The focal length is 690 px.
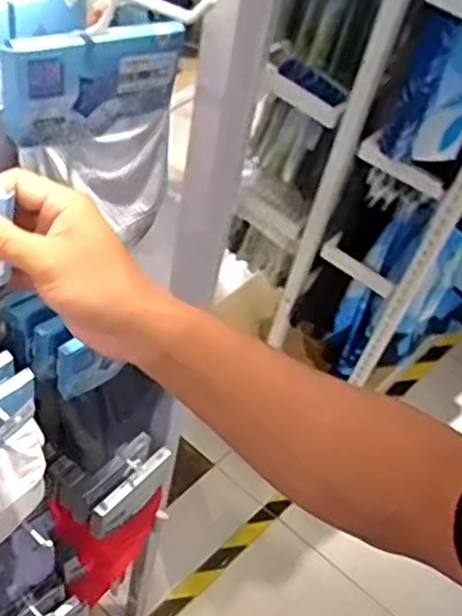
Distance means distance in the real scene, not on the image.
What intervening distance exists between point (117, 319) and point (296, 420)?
0.127 meters

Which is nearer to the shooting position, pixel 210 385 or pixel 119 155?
pixel 210 385

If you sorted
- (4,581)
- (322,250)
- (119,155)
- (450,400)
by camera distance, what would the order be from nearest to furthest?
1. (119,155)
2. (4,581)
3. (322,250)
4. (450,400)

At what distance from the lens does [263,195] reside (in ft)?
6.233

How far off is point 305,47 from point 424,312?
0.763 meters

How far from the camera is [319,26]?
1558 mm

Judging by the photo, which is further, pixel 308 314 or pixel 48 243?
pixel 308 314

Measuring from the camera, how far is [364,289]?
1719 millimetres

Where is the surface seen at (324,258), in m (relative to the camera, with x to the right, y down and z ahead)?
(0.213, -0.104, 1.741)

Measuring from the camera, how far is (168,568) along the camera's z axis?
1.646 metres

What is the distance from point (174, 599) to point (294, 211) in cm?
103.1

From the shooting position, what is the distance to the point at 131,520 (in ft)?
2.903

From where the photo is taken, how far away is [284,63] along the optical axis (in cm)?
167.6

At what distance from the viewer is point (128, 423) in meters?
0.754

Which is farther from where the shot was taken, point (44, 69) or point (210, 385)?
point (44, 69)

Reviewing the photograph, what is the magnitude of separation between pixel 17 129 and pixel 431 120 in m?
1.035

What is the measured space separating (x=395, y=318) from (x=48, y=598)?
1.067 meters

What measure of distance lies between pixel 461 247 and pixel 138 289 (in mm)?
1583

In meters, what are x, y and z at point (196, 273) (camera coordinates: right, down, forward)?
(-0.036, -0.031, 0.708)

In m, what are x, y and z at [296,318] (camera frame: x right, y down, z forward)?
(0.173, 0.039, 1.963)

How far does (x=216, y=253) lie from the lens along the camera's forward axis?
2.109m

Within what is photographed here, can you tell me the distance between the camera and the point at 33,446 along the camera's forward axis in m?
0.660

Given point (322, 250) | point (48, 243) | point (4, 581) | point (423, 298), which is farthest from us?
point (423, 298)
